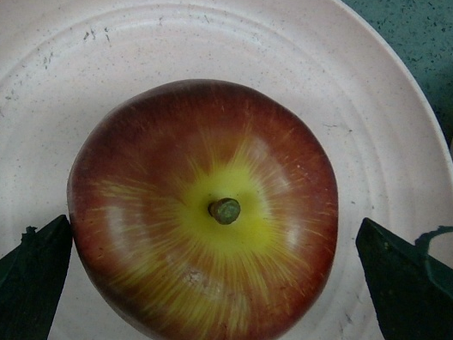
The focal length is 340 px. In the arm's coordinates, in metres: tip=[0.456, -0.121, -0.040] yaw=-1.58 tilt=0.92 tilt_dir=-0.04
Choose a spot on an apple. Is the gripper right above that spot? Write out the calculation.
Apple: at (203, 200)
Spot straight below the gripper: (214, 229)
Gap right in the image ≈ -0.007 m
Gap up in the image ≈ 0.002 m
Image right, in the arm's axes = (cos(yaw), sin(yaw)) = (cos(-1.58), sin(-1.58)) = (-0.009, -1.000)
Image up, in the arm's axes = (-sin(yaw), cos(yaw)) = (1.000, -0.009)
Move = gap right × image right + gap up × image up = -0.007 × (-0.009, -1.000) + 0.002 × (1.000, -0.009) = (0.002, 0.007) m
Goal = tip + move = (0.456, -0.121) + (0.002, 0.007) = (0.458, -0.114) m
Length of the move = √(0.002² + 0.007²) = 0.007 m
Lined up (within 0.02 m)? 0.007 < 0.02, so yes
